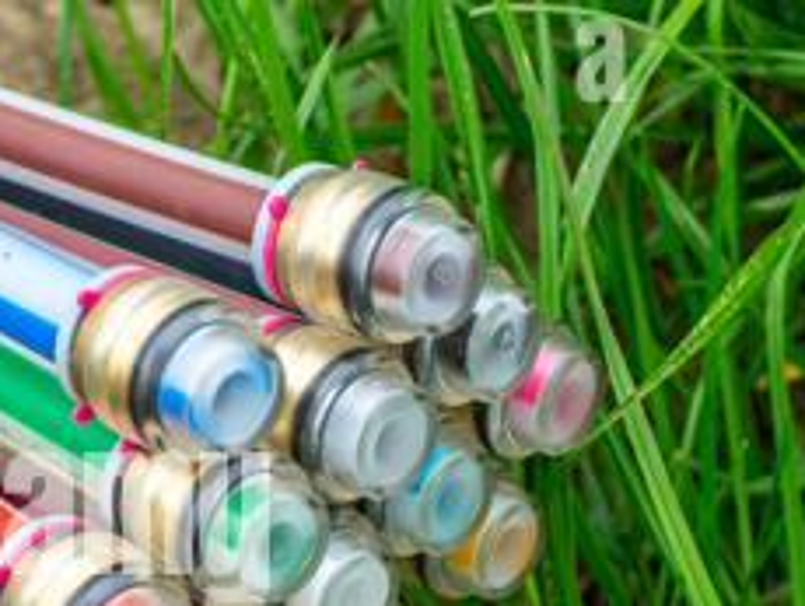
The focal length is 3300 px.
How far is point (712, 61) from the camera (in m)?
0.364
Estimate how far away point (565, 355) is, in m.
0.304
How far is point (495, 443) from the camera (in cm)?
30.9
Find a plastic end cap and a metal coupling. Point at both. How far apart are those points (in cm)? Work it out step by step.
Plastic end cap: pixel (218, 390), depth ≈ 27.6 cm
Metal coupling: pixel (369, 253), depth ≈ 28.5 cm
Offset across the image ≈ 1.8 cm
Depth offset = 28.5 − 27.6 = 0.9 cm
Total distance = √(offset across the image² + depth offset²) = √(1.8² + 0.9²) = 2.0 cm
